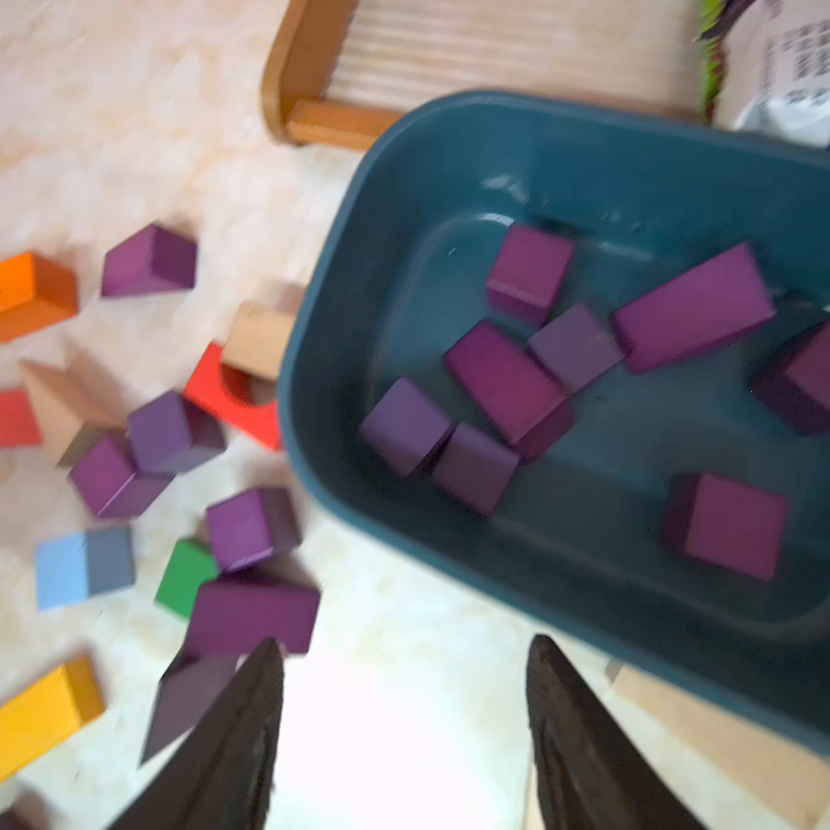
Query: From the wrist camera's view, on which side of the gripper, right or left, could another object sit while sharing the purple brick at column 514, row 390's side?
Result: Right
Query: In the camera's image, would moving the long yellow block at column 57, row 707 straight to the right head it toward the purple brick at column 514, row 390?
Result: Yes
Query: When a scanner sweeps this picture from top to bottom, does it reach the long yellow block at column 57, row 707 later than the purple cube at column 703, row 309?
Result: Yes
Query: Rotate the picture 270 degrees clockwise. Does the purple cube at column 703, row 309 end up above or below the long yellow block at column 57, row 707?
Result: Above
